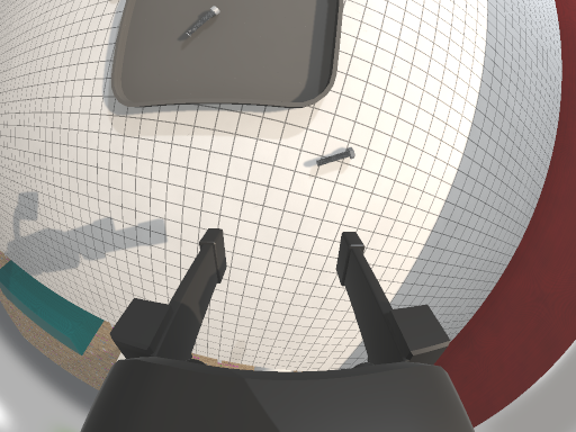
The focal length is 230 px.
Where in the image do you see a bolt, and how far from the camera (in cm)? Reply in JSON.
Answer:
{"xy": [336, 156], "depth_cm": 18.9}

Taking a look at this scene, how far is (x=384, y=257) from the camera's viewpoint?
9.53 inches

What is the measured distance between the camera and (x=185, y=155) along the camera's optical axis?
0.621 ft

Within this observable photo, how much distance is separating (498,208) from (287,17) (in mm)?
355

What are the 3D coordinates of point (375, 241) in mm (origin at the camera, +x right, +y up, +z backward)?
(95, -28, -233)

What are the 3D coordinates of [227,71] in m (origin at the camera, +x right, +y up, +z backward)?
(-0.051, 0.122, -0.159)

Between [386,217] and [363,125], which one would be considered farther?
[386,217]

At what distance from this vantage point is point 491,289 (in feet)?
0.96

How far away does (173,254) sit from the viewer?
0.758 ft

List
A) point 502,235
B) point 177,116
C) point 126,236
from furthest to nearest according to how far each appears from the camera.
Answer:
point 502,235
point 126,236
point 177,116

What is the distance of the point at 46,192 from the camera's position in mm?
189

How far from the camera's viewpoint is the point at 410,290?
26.8cm

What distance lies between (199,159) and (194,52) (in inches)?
3.96

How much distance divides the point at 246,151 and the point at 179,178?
2.82 inches

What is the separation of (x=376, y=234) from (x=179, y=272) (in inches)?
9.05

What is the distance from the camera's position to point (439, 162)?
0.20 metres

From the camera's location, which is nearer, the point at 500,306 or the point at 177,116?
the point at 177,116

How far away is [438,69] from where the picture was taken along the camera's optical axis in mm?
158

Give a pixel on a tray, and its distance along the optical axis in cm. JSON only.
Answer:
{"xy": [226, 52], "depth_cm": 15.1}
